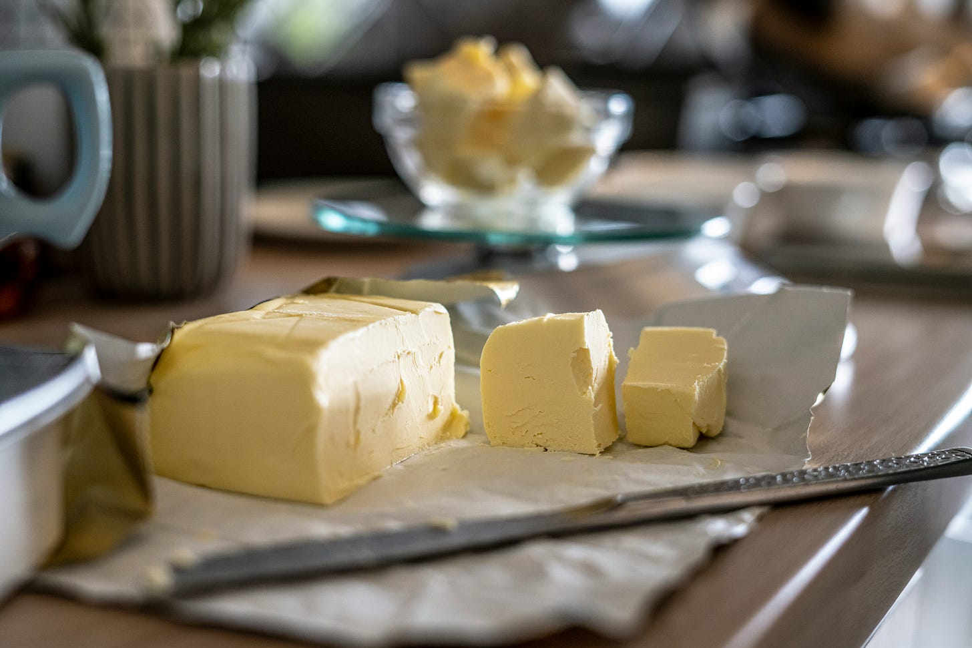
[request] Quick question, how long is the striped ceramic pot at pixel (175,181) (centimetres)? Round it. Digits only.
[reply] 13
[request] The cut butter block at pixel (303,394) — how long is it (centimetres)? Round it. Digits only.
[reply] 11
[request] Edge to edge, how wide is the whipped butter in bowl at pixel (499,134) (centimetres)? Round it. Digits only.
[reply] 14
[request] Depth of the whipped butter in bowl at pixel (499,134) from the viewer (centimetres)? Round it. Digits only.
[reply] 79
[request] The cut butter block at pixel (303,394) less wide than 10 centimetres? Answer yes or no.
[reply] Yes.
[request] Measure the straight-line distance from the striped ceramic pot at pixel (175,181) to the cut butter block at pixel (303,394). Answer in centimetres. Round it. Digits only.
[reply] 26
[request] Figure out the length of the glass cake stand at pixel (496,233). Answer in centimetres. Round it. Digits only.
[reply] 22
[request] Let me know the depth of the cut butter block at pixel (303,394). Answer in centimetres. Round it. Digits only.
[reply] 50
